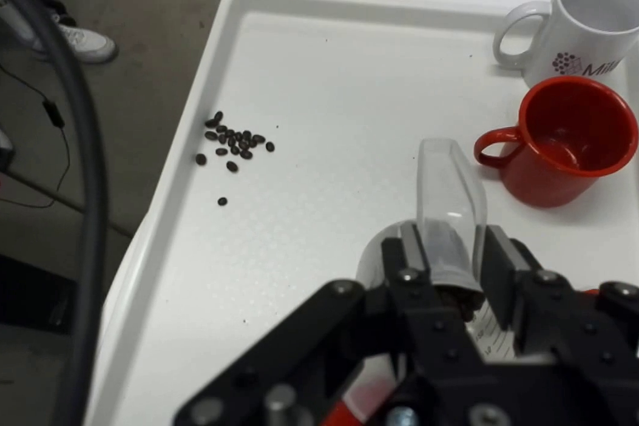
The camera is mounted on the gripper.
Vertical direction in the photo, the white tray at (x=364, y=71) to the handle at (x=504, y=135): down.
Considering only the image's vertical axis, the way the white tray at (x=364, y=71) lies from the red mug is up.
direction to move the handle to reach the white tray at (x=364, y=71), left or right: left
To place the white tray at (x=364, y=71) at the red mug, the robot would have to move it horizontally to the right in the image.
